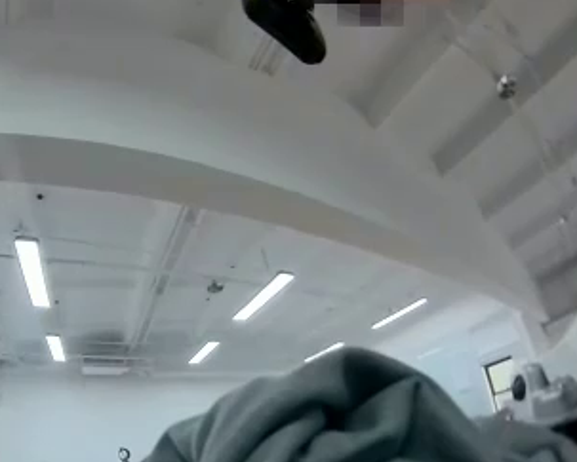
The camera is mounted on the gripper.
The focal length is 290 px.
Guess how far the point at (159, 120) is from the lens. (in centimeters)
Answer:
The camera is separated from the point at (159, 120) by 128.3 centimeters.
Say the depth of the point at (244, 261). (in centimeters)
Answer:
From the viewpoint of this photo, the point at (244, 261) is 453.3 centimeters away.
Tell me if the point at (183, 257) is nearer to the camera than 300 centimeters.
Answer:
No.
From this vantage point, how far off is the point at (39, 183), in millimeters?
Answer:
Relative to the camera, the point at (39, 183) sits at a depth of 977 millimeters.
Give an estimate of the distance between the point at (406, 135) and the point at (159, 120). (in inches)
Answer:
Straight-line distance, the point at (406, 135) to the point at (159, 120): 128.1 inches.
